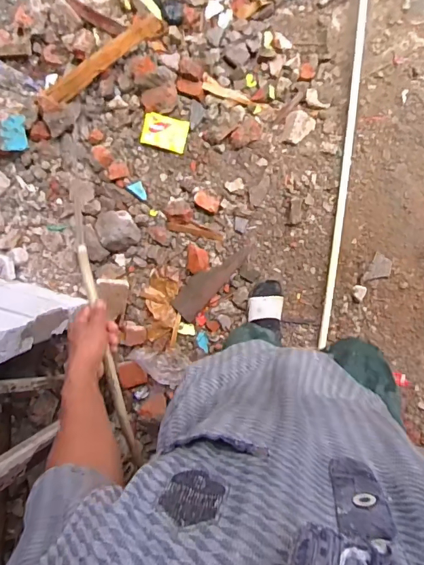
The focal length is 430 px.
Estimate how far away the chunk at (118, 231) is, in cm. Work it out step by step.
Opposite edges: (95, 231), (140, 231)
Actual size ≈ 14.1 cm
Size in pixels = 140 - 95 = 45 px
Distance = focal length · actual size / size in pixels = 430 · 14.1 / 45 = 134.7 cm
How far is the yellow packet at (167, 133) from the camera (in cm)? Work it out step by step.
Opposite edges: (142, 126), (187, 138)
Actual size ≈ 14.6 cm
Size in pixels = √((187 - 142)² + (138 - 126)²) = 47 px
Distance = focal length · actual size / size in pixels = 430 · 14.6 / 47 = 133.6 cm
